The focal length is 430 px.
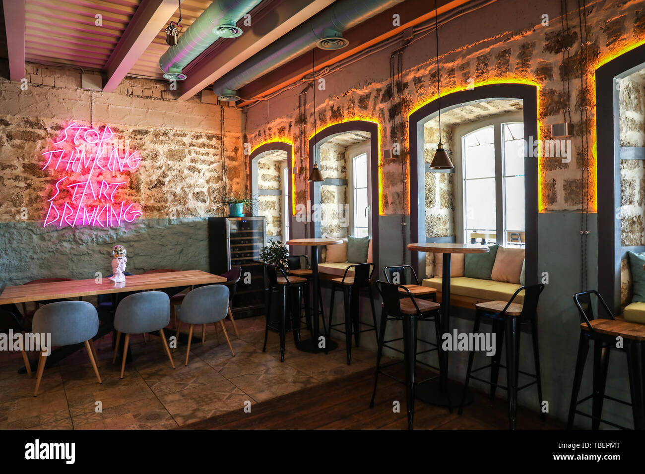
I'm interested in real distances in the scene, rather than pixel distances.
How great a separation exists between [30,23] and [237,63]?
229 cm

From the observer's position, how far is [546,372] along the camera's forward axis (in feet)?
11.6

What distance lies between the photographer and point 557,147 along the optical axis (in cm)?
344

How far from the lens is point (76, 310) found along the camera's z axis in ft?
13.3

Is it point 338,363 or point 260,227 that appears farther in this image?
point 260,227

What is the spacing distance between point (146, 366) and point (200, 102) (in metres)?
4.60

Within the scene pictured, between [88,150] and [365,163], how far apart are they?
417 cm

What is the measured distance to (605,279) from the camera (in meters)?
3.14

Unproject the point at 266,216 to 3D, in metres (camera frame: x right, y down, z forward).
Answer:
(-1.03, -0.38, 7.99)

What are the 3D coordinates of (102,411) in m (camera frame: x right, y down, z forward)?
(-1.84, 1.46, 3.63)

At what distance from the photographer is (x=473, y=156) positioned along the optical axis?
17.1 ft

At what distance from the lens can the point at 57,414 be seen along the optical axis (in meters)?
3.58

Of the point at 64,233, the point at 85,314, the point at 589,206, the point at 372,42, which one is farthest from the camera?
the point at 64,233

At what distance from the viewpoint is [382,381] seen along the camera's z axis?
4.19 meters

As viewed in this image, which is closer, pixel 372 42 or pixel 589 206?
pixel 589 206

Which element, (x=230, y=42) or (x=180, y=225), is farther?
(x=180, y=225)

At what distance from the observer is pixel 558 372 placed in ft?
11.3

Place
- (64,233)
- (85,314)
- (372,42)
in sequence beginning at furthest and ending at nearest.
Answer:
(64,233), (372,42), (85,314)

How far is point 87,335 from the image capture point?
420 cm

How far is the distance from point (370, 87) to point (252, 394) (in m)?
3.64

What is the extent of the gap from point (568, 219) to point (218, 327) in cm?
454

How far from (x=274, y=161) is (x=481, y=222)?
4.25 meters

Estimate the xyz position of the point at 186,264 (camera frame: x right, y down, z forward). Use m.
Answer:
(-2.28, 0.45, 7.28)
